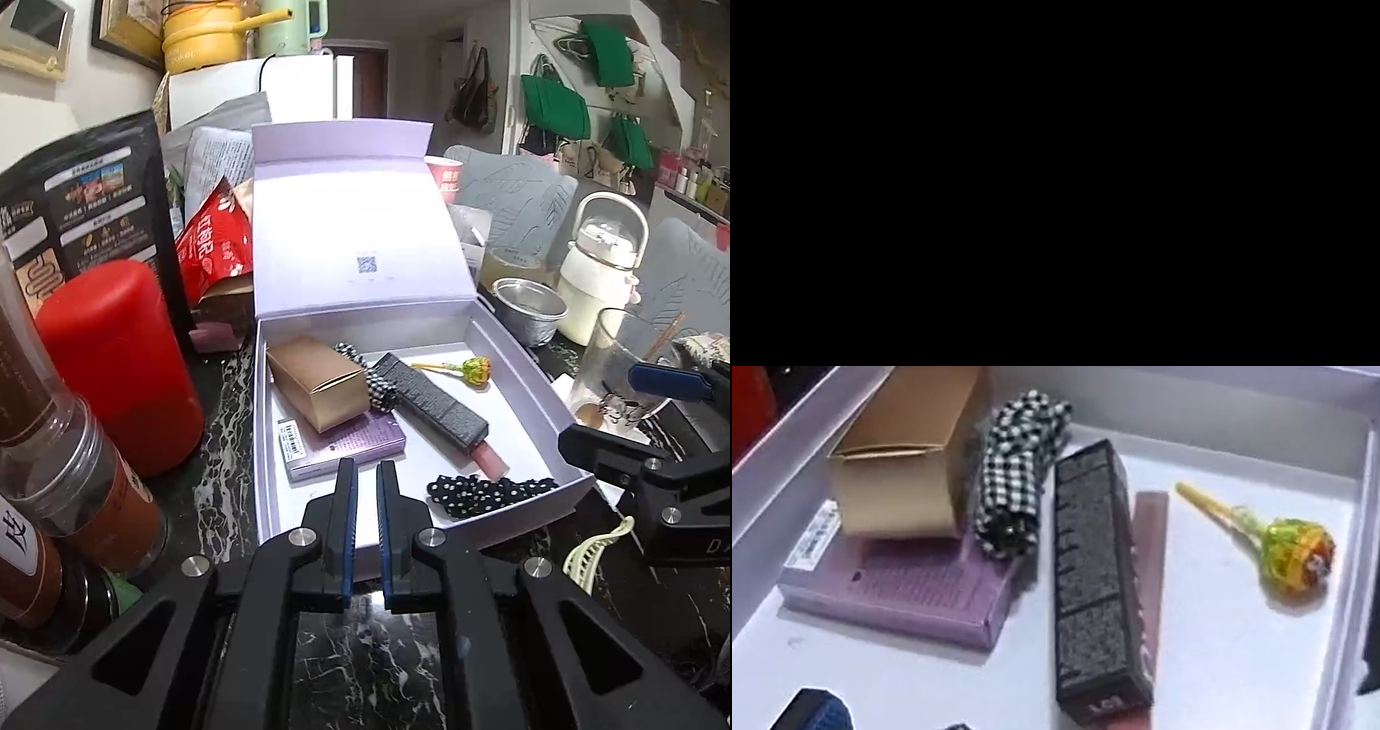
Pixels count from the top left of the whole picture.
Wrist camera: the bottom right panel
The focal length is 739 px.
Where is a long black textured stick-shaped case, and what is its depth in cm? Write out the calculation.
Pixel: (1101, 588)
Edges: (1051, 589), (1137, 578)
Apparent size = √((1137 - 1051)² + (589 - 578)²) = 87 px
Actual size ≈ 2.9 cm
Distance = focal length · actual size / apparent size = 739 · 2.9 / 87 = 24.6 cm
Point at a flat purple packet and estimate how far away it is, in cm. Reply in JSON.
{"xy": [915, 600], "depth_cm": 24.9}
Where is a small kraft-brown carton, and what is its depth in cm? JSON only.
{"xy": [904, 450], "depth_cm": 24.4}
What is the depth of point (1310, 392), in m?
0.288
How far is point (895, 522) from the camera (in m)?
0.254
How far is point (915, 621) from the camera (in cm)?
24.7
